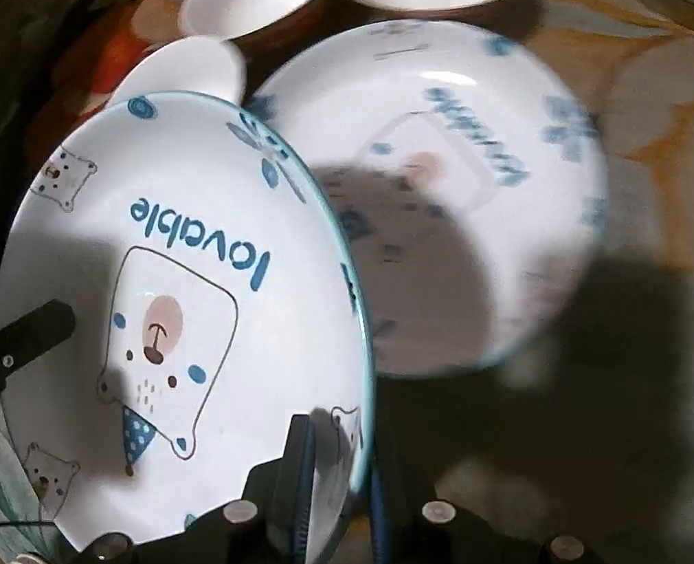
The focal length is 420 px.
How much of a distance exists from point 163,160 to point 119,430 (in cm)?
10.8

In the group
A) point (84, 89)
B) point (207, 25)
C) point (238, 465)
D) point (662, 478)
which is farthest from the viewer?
point (84, 89)

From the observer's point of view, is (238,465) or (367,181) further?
(367,181)

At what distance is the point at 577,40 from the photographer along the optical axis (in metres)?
0.203

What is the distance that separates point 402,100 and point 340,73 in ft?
0.120

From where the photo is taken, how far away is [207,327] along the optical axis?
135mm

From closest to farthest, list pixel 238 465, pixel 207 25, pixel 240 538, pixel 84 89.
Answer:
pixel 240 538 → pixel 238 465 → pixel 207 25 → pixel 84 89

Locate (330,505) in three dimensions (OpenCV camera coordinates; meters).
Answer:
(-0.004, 0.057, 0.097)

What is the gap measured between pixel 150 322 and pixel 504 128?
0.186 metres

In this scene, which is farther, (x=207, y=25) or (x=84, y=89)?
(x=84, y=89)

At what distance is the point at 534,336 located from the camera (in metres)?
0.187

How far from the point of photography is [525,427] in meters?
0.181

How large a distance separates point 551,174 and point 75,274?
21.9 cm

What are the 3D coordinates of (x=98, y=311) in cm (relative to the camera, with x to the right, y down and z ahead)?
(-10.2, 1.0, 15.2)

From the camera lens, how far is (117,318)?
0.492 feet

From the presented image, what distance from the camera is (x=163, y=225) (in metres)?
0.140

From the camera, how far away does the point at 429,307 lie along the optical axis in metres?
0.200

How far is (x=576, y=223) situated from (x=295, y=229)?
0.419 ft

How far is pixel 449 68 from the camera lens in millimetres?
201

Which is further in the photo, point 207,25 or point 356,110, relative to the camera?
point 207,25

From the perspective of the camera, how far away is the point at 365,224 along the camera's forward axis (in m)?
0.212

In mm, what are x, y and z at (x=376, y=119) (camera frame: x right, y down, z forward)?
(16, -88, 215)

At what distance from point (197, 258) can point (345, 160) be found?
110 mm
